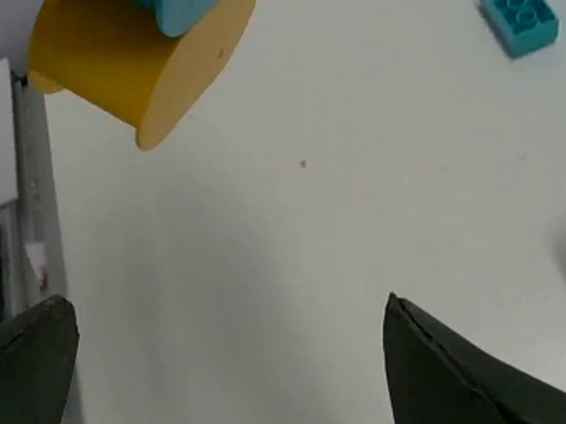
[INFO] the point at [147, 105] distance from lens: 14.8 cm.
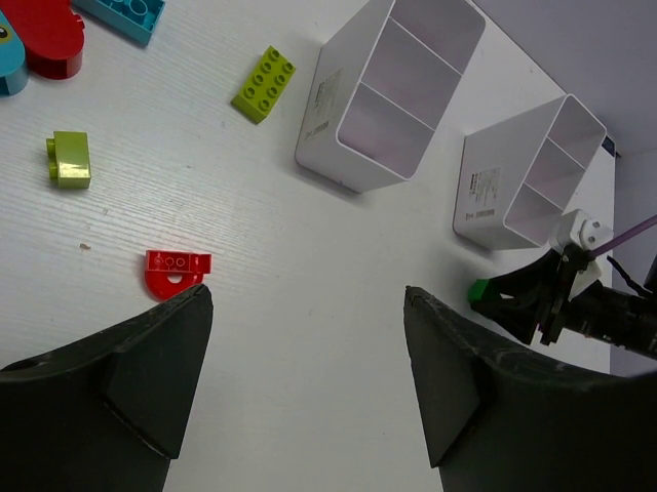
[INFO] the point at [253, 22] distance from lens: 38.1 cm.
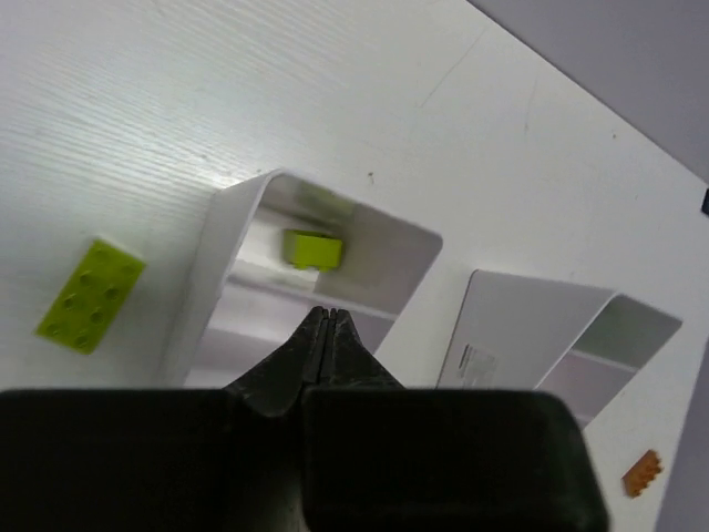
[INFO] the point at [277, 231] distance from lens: 31.1 cm.
